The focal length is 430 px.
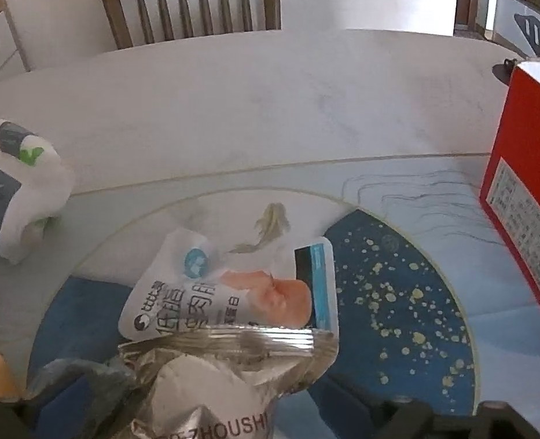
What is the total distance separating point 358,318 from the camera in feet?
0.73

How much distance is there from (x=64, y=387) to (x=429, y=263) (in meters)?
0.22

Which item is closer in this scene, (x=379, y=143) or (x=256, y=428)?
(x=256, y=428)

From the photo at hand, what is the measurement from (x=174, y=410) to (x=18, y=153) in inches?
7.91

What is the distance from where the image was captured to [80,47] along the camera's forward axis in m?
1.08

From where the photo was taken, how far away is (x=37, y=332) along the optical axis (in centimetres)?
21.9

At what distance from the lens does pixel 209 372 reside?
15.5 centimetres

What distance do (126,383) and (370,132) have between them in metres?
0.27

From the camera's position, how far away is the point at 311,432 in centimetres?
17.9

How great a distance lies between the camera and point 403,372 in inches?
7.87

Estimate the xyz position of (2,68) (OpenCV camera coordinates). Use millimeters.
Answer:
(-667, -418, 915)

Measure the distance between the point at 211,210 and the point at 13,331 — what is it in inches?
5.90

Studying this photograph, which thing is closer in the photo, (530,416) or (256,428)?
(256,428)

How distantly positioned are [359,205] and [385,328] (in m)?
0.10

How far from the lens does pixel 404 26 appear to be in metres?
1.16

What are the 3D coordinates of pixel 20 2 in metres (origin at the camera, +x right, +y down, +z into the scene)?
(-0.649, -0.632, 0.940)

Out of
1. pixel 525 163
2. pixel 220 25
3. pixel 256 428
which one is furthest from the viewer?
pixel 220 25

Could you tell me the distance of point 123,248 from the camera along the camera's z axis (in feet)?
0.87

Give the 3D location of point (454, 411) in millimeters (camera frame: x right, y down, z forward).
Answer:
(93, 89, 182)

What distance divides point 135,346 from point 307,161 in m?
0.20

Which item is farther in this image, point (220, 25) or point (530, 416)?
point (220, 25)

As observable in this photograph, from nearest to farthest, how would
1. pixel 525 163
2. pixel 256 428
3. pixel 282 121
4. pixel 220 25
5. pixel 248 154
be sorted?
pixel 256 428
pixel 525 163
pixel 248 154
pixel 282 121
pixel 220 25

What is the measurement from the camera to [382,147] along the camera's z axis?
336 mm
